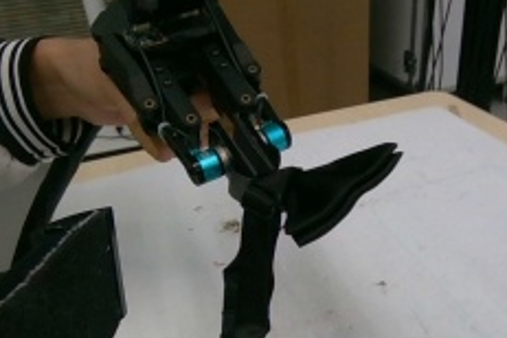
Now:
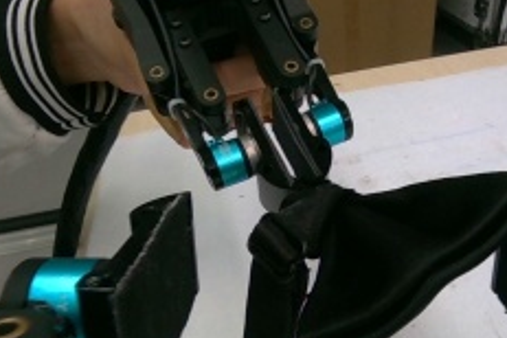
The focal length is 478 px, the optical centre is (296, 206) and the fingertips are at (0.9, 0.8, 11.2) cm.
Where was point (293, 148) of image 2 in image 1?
[252, 153]
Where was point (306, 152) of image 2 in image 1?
[262, 154]
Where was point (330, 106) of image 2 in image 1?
[275, 125]
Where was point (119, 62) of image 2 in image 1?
[98, 99]
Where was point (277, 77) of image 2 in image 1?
[235, 106]
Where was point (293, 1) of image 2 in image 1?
[242, 53]
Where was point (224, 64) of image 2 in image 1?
[191, 98]
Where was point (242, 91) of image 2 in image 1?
[210, 116]
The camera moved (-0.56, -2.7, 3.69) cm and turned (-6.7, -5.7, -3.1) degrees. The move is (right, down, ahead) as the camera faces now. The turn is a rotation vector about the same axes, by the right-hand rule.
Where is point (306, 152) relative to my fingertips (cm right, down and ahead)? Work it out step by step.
Same point in image 1: (262, 154)
Lens distortion: small
With the camera's turn undone = (262, 154) rotated by (6.7, 5.7, 3.1) degrees = (314, 96)
Shift in y = 96 − 152 = -56 px
Pixels from centre = 96 − 206 = -110 px
Depth = (focal length × move down − pixels from centre × move ahead) ÷ shift = (478 × (-2.7) − (-110) × 3.69) ÷ (-56) = (-1290.6 − (-405.9)) ÷ (-56) = -884.7 ÷ (-56) = 15.8 cm
Right of the camera = (x − centre x) × depth ÷ focal length = (306 − 296) × 15.8 ÷ 478 = 0.3 cm
Down from the camera = (y − centre y) × depth ÷ focal length = (152 − 206) × 15.8 ÷ 478 = -1.8 cm
Offset = (right, down, depth) − fingertips = (0.3, -1.8, 15.8) − (0.9, 0.8, 11.2) = (-0.6, -2.6, 4.6) cm
Would closing now pinch that exact spot? no
